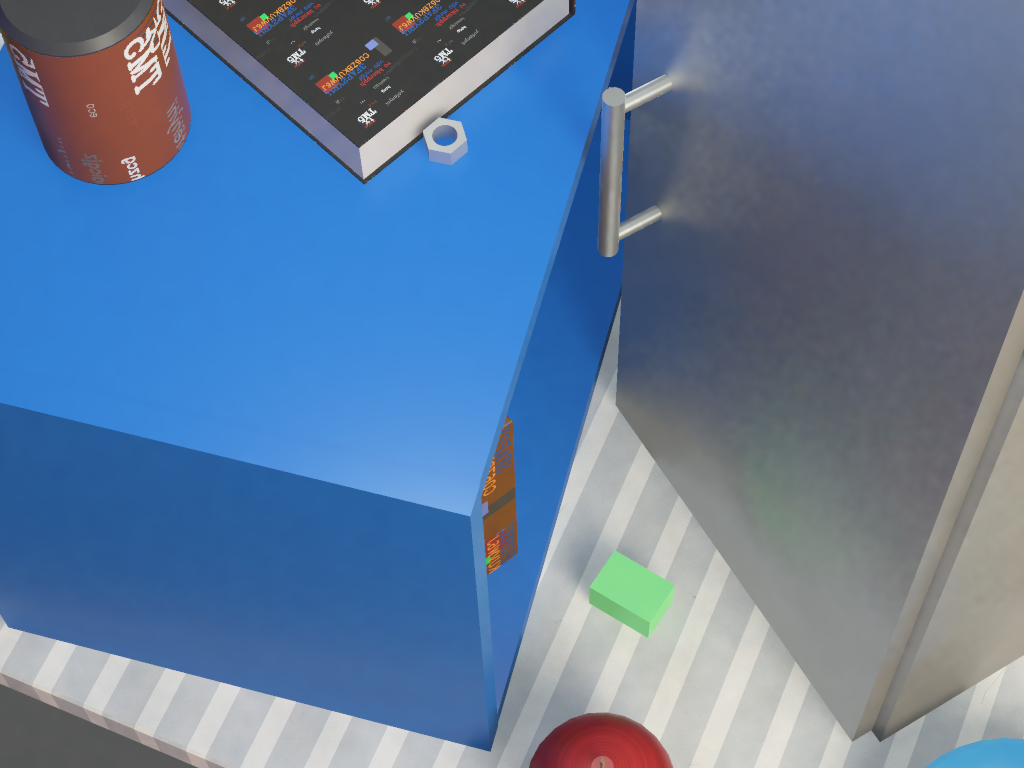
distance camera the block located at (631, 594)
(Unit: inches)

48.8 inches

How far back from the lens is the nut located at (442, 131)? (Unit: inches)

40.5 inches

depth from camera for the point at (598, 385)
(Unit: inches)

52.5 inches

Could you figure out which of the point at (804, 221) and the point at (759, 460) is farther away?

the point at (759, 460)

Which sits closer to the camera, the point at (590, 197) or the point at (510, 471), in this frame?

the point at (510, 471)

